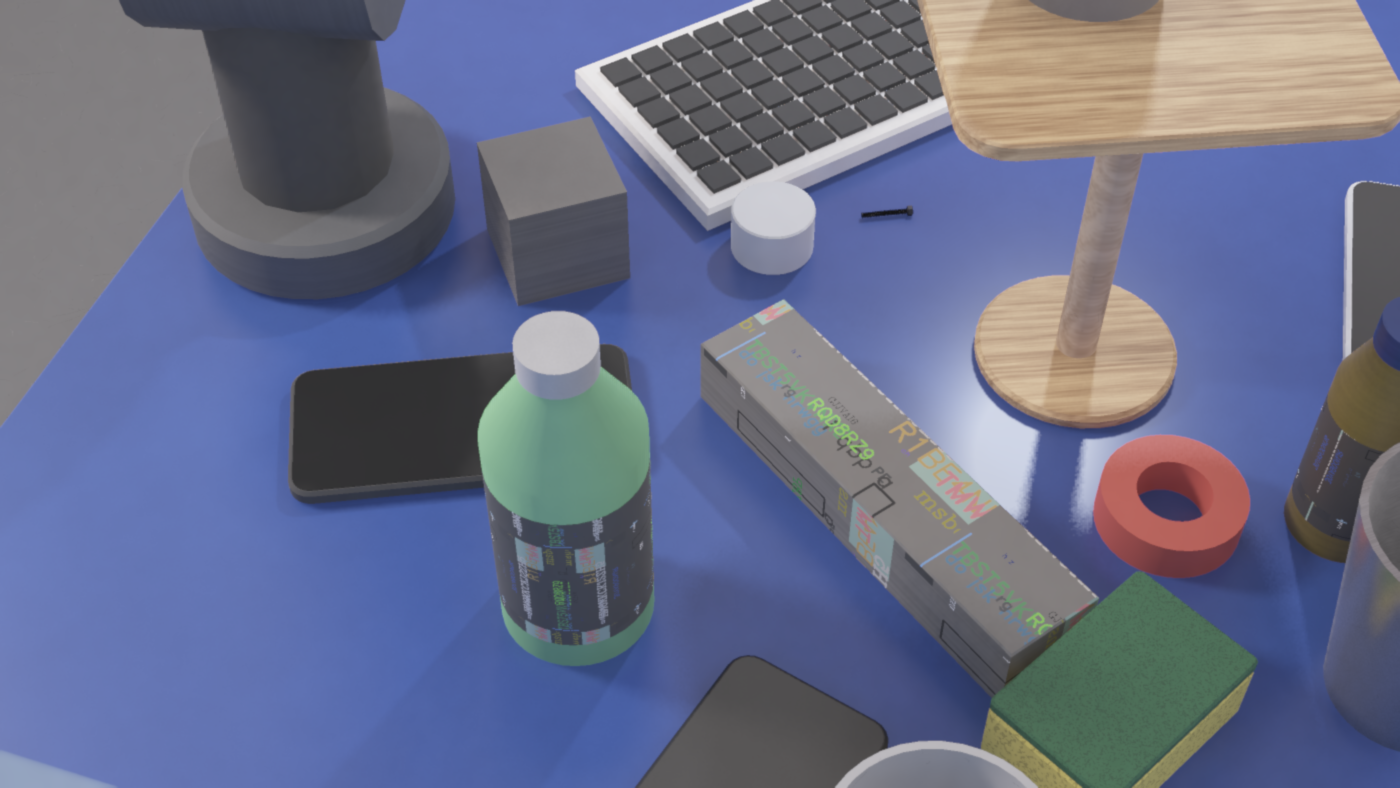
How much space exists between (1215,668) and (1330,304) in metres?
0.251

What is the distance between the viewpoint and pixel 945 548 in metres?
0.729

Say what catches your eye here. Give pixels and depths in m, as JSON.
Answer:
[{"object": "box", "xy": [892, 496], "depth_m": 0.746}]

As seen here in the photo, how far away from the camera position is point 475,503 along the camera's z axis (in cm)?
79.0

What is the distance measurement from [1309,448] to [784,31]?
372mm

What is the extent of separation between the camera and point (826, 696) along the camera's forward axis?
0.717 meters

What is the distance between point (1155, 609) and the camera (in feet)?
2.329

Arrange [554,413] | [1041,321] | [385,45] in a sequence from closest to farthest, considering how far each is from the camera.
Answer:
[554,413]
[1041,321]
[385,45]

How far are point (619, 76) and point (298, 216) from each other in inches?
7.56

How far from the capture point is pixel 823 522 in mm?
781

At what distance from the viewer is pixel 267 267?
85.1 cm

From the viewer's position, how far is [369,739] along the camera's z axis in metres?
0.713

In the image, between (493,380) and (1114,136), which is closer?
(1114,136)

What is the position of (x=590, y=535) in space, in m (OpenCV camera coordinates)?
(-0.040, 0.052, 0.673)

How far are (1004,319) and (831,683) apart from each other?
211 millimetres

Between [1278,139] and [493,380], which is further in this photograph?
[493,380]

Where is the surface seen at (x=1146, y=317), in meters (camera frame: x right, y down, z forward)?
(0.207, -0.035, 0.851)

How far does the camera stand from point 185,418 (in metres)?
0.821
